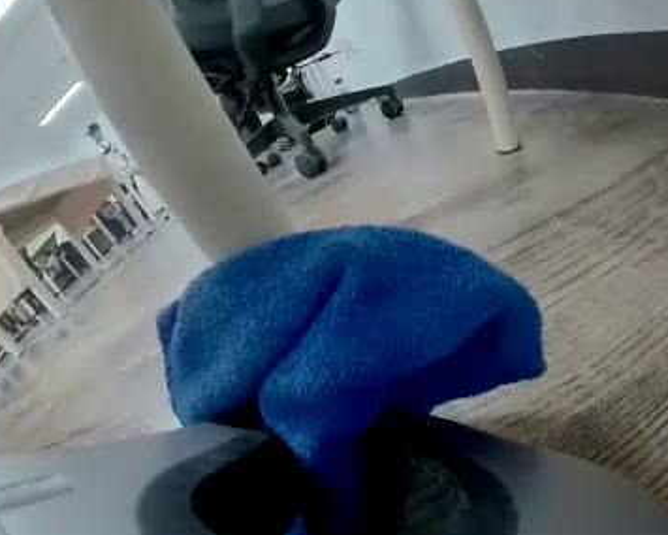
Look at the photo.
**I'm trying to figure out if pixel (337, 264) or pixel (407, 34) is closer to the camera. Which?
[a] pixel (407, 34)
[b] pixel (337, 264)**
b

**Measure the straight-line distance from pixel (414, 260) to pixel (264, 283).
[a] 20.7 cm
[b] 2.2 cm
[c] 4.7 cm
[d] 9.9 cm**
c

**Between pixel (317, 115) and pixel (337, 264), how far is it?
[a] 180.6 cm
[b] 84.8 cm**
b

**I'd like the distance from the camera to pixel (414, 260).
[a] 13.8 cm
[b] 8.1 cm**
b

